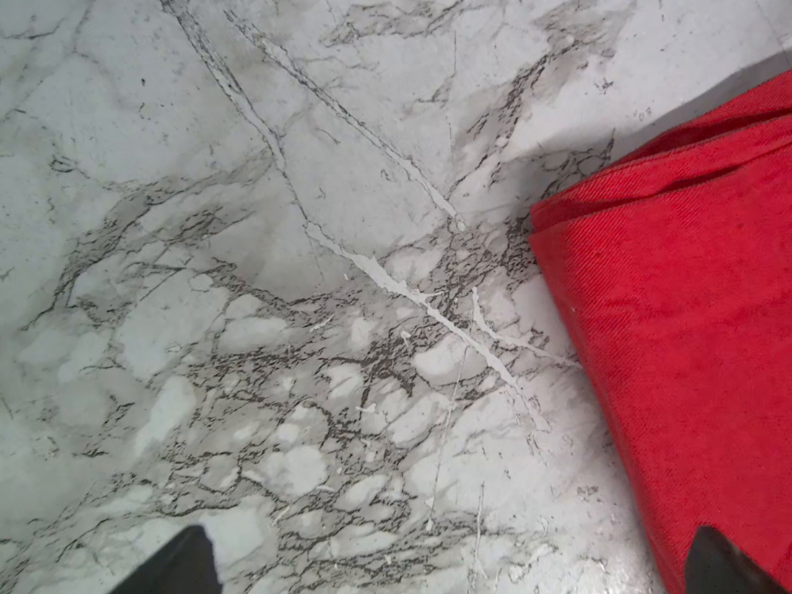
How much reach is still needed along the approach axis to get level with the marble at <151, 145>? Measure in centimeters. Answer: 18.8 cm more.
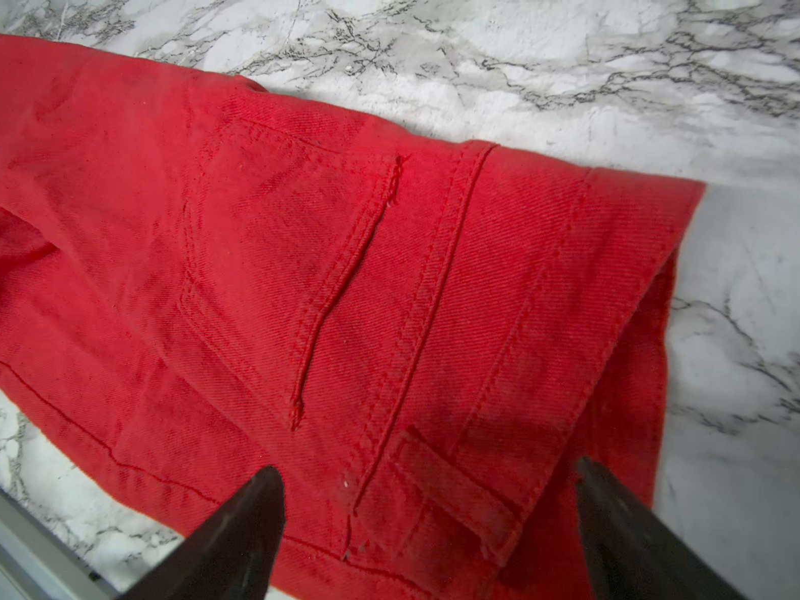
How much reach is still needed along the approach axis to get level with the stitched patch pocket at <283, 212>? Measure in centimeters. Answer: 10.2 cm more.
